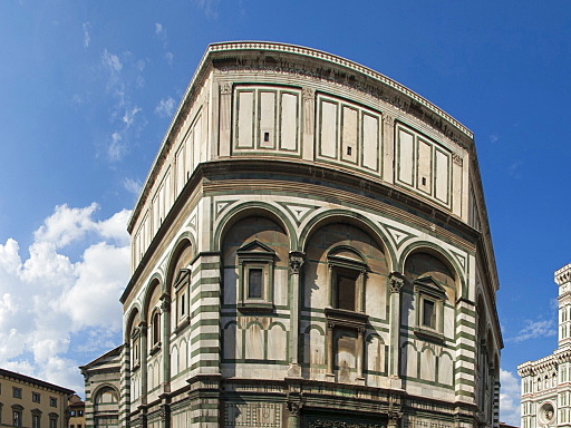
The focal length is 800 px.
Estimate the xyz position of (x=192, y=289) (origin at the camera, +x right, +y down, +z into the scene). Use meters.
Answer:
(-2.99, 2.45, 26.40)

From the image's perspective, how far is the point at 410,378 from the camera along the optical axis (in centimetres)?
2691

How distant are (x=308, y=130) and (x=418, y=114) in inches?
211

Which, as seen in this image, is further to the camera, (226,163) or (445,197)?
(445,197)

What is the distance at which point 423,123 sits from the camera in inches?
1180

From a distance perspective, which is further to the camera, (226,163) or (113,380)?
(113,380)

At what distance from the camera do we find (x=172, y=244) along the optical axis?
29948mm

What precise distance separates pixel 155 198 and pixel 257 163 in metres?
14.2

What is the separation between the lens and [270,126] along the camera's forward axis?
2641cm

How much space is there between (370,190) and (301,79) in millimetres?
4378

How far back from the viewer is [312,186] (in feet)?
85.0

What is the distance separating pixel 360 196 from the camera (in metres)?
26.7

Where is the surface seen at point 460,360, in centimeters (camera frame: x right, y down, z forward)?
(648, 546, 2898)

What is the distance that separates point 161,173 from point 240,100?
11.5 meters

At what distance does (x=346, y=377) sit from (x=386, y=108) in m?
9.76

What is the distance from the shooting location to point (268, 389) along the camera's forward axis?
24.3m

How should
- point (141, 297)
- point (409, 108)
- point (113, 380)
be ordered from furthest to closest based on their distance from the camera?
point (113, 380)
point (141, 297)
point (409, 108)

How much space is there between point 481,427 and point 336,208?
1555 cm

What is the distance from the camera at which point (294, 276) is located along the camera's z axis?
82.0 ft

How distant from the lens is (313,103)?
2691 cm

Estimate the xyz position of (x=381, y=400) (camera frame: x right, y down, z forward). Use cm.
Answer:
(312, 606, 2552)

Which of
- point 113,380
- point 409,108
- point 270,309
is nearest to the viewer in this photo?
point 270,309

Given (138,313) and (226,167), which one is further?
(138,313)
